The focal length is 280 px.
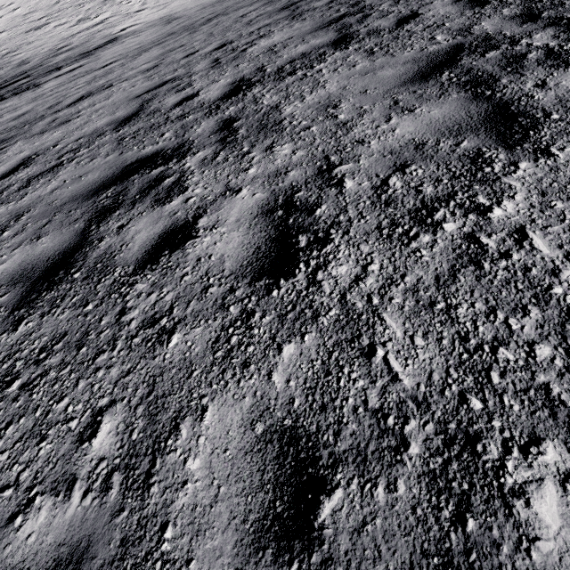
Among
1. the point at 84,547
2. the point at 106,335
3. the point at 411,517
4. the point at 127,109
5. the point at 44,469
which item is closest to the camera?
the point at 411,517

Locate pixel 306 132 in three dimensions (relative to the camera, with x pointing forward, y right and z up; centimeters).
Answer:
(311, 24, 167)

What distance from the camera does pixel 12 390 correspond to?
1800 mm

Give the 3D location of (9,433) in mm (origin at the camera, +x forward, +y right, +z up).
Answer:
(1605, -1553, -835)

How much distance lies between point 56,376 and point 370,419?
1.89 meters

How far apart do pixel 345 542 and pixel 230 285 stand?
4.65 ft

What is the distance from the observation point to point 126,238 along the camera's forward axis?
263 centimetres

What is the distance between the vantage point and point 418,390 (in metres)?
1.25

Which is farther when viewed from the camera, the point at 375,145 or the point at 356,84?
the point at 356,84

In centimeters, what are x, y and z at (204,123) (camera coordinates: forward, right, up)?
(412, -117, 234)

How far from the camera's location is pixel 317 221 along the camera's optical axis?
2.13m

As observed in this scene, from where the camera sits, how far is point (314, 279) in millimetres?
1788

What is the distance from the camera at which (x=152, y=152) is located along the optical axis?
388cm

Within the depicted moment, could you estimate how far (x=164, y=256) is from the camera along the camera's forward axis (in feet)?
7.58

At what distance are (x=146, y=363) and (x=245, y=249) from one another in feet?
3.27

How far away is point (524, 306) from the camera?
4.51ft

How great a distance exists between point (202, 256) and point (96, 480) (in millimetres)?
1446

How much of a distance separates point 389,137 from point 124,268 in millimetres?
2614

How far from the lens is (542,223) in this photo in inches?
65.1

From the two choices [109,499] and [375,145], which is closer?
[109,499]

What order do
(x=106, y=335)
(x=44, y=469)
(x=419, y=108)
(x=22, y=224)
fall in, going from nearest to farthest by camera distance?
1. (x=44, y=469)
2. (x=106, y=335)
3. (x=419, y=108)
4. (x=22, y=224)

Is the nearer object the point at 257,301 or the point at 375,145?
the point at 257,301

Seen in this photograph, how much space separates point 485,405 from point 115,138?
589 centimetres
